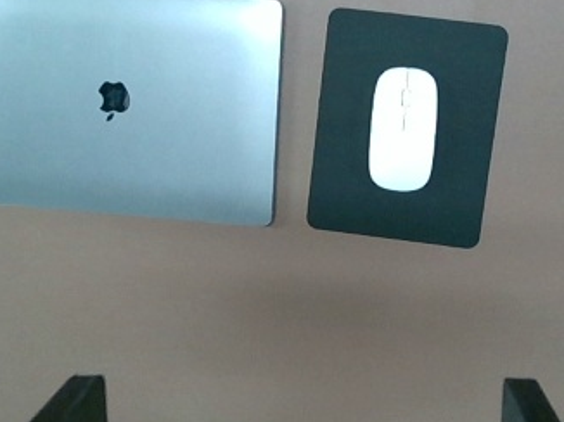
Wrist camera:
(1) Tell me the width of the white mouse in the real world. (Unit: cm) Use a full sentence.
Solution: The white mouse has a width of 5.9 cm.
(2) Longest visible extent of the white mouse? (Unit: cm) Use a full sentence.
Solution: The longest side of the white mouse is approximately 11.4 cm.
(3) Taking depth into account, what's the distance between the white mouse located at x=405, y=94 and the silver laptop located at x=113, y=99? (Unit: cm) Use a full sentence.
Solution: Measured point to point, the white mouse located at x=405, y=94 and the silver laptop located at x=113, y=99 are 27.2 cm apart.
